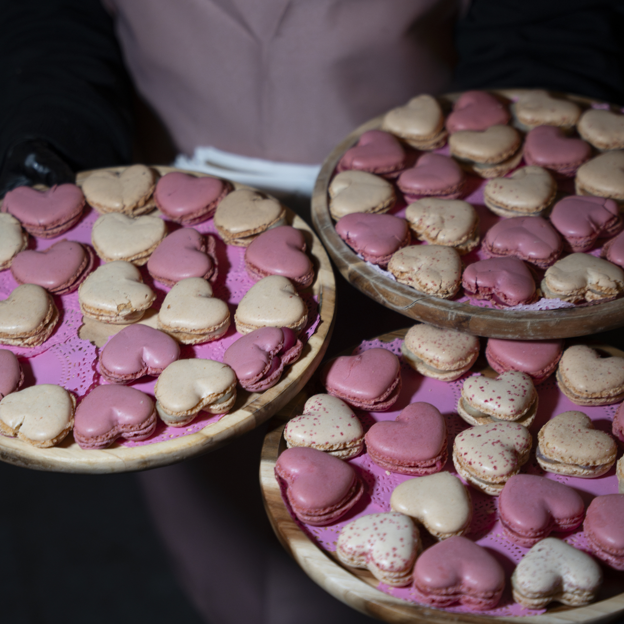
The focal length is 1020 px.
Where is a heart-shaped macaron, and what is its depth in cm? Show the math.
Location: (458, 575)
Opposite edges: (413, 569), (503, 581)
Size in pixels = sqrt((503 - 413)**2 + (581 - 569)**2) = 91 px
Physical size ~ 4.5 cm
Depth = focal length * physical size / size in pixels = 1020 * 4.5 / 91 = 50.4 cm
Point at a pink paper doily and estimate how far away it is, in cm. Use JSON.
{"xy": [479, 499], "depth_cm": 56.5}
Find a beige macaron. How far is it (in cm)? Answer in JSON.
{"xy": [19, 317], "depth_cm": 59.8}
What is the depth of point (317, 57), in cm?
74.0
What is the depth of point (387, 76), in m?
0.77
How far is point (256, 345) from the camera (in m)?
0.57
